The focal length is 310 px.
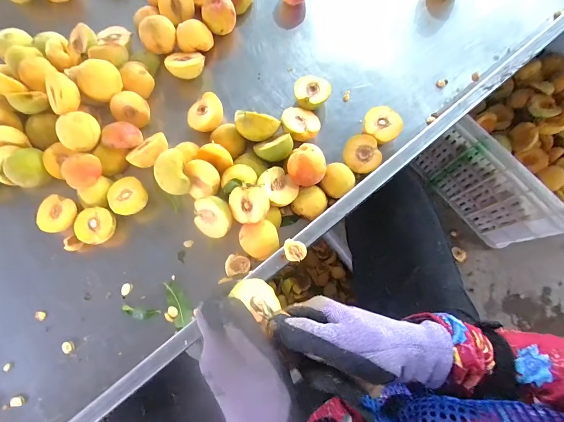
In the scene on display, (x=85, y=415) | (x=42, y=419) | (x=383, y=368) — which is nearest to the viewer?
(x=383, y=368)

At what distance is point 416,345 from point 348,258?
308 mm

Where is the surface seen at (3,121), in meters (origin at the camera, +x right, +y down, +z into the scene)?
(-0.440, -0.142, 0.484)

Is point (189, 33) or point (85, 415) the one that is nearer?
point (85, 415)

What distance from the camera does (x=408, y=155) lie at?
0.438m

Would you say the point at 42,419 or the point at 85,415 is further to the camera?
the point at 42,419

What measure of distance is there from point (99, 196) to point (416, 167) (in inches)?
31.03

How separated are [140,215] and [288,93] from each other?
0.318 meters

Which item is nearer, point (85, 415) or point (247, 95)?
point (85, 415)

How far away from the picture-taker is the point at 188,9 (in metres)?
0.548

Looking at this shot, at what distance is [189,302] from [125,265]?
0.115 meters

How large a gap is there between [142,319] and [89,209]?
18.0 centimetres

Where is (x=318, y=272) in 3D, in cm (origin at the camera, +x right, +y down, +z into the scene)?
(7.1, 12.1, 60.5)

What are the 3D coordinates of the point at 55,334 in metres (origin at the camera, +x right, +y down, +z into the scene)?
(-0.323, 0.176, 0.436)

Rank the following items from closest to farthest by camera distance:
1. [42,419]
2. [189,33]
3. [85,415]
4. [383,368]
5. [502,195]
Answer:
[383,368] < [85,415] < [42,419] < [189,33] < [502,195]

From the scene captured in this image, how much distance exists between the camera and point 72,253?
1.512 ft

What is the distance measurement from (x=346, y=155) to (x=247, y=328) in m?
0.304

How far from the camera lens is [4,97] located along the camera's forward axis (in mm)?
477

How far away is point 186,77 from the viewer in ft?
1.691

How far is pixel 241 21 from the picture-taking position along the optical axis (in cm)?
57.6

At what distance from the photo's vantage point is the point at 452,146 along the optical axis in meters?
0.736

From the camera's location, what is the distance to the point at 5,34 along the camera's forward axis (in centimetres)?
52.5

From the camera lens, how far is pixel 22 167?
46.0 centimetres
